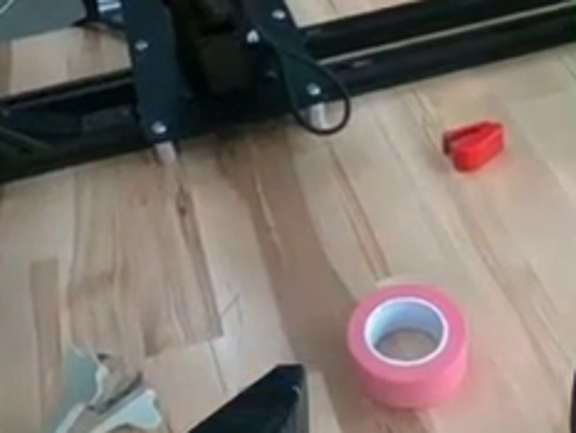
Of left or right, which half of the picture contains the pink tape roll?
right

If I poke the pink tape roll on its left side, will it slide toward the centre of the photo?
no

